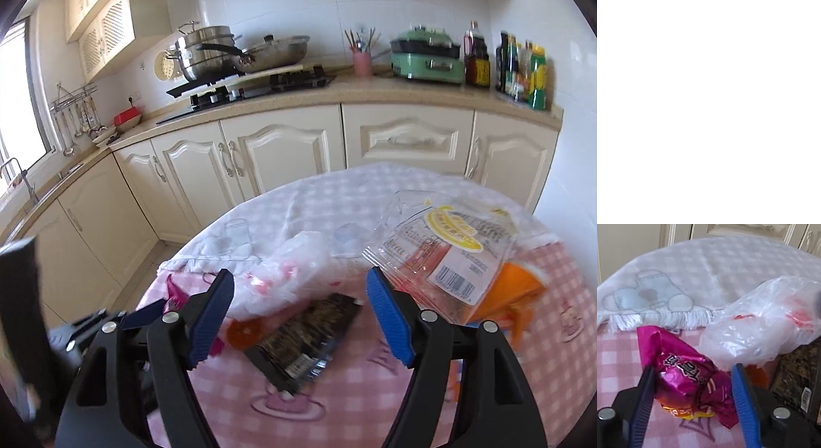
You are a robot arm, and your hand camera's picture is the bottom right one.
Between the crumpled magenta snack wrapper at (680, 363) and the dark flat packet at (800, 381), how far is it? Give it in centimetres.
10.9cm

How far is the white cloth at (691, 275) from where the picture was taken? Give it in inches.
10.1in

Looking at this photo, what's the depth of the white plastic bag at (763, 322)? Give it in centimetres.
14.8cm

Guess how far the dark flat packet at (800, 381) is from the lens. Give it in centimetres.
17.4cm

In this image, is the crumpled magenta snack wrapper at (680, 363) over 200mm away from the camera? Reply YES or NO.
NO

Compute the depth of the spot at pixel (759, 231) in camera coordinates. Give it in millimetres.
678mm

